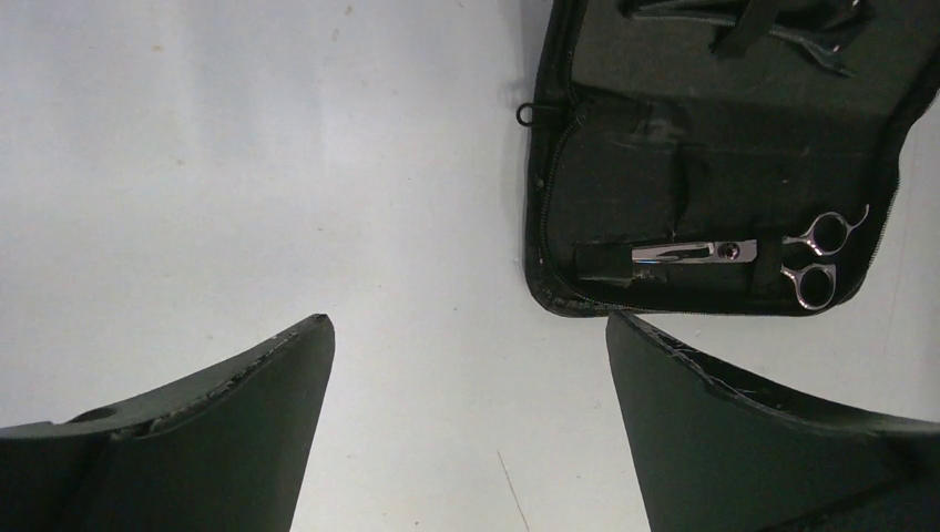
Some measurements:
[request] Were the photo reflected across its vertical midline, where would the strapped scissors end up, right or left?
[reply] left
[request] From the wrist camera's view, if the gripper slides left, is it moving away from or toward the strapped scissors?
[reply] away from
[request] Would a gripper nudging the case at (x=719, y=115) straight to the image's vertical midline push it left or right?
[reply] left
